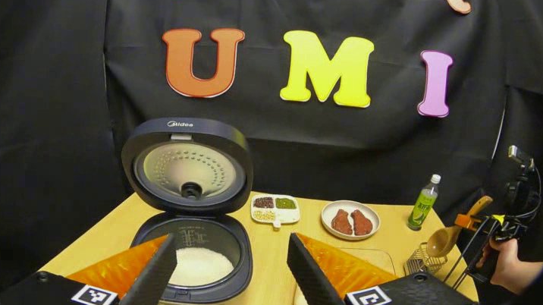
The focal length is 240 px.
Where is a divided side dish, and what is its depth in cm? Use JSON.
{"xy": [274, 209], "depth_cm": 69.0}
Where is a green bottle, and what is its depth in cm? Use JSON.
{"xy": [423, 202], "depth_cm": 52.6}
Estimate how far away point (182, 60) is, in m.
0.863
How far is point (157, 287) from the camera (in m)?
0.096
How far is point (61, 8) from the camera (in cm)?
59.2
